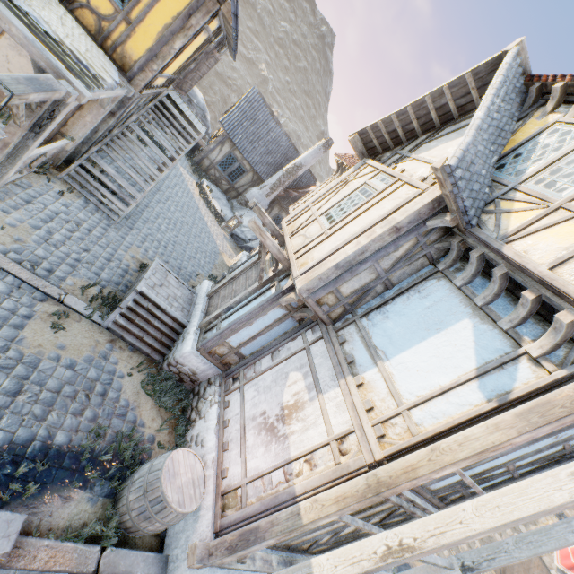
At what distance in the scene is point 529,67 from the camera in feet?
18.7

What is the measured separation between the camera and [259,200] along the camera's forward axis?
765 inches

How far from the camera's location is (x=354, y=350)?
5.31m

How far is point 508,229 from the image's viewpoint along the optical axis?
4.31 metres

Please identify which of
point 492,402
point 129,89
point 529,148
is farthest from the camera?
point 129,89

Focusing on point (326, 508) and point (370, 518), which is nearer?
point (326, 508)

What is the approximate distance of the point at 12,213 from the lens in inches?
236

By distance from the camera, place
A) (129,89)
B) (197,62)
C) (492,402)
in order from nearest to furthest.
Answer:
(492,402) < (129,89) < (197,62)

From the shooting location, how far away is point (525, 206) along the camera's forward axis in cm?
438

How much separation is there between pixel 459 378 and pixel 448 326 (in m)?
0.90

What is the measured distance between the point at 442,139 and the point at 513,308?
4.45 meters

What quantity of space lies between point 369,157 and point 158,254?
7.36 meters

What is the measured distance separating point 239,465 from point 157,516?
1.45m

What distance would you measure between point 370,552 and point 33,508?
4.36 metres

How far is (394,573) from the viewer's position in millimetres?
10555

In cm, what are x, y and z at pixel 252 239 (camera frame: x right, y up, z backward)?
(-212, 289, -1762)

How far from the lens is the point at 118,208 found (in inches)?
363

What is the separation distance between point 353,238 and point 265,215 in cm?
287

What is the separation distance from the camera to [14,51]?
22.2 feet

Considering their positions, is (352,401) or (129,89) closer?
(352,401)

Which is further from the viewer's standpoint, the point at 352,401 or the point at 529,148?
the point at 529,148

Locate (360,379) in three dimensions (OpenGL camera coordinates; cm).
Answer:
(123, -156, -481)

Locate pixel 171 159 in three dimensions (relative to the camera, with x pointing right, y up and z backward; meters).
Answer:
(-4.64, 5.15, -11.56)
